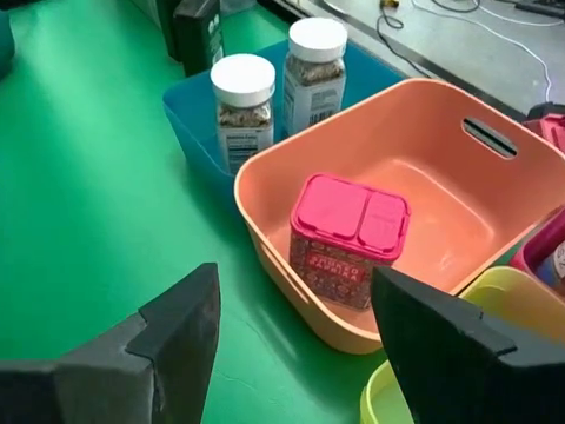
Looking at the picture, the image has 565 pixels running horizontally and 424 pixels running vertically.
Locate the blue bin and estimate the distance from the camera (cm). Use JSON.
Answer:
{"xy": [190, 112], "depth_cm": 34.6}

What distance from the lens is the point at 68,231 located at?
1.038 feet

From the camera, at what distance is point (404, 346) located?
0.087 metres

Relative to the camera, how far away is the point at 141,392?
0.056m

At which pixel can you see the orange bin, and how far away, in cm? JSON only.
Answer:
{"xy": [493, 177], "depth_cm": 30.9}

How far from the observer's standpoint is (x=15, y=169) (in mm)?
355

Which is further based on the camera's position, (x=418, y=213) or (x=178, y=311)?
(x=418, y=213)

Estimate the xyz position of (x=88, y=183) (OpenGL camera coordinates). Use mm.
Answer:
(-181, 27, -348)

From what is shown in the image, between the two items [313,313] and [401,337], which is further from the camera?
[313,313]

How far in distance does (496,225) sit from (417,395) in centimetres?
27.0

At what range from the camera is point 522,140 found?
28.5cm

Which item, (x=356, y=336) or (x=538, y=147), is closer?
(x=356, y=336)

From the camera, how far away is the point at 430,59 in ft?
6.575

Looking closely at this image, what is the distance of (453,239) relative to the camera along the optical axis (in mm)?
312

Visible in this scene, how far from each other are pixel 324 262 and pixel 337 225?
0.029 meters

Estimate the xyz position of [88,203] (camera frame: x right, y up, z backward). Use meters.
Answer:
(-0.174, 0.008, -0.334)

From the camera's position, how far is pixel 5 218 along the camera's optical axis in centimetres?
32.1

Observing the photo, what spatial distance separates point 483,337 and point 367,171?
29.6 cm

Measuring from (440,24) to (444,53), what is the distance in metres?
0.305

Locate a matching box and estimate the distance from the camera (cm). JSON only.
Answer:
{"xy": [350, 240], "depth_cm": 21.9}
